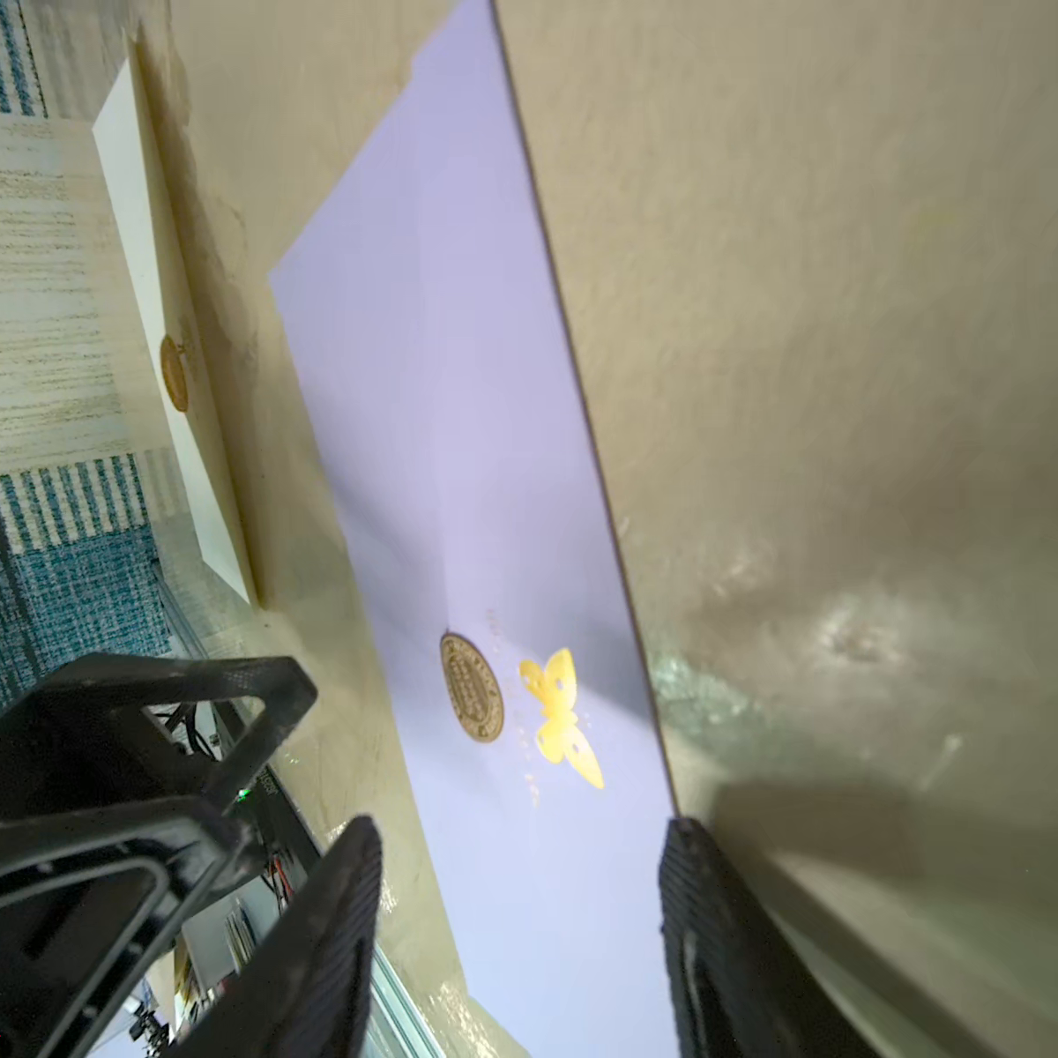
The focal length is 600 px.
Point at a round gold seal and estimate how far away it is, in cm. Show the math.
Pixel: (475, 696)
Endpoints: (454, 634), (490, 741)
Size in the image = sqrt((490 - 454)**2 + (741 - 634)**2) = 113 px
Physical size ~ 2.6 cm
Distance from the camera = focal length * physical size / size in the image = 600 * 2.6 / 113 = 13.8 cm
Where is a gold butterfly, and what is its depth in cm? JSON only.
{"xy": [552, 681], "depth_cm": 11.9}
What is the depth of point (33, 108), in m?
0.45
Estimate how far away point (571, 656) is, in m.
0.11
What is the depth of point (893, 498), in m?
0.06
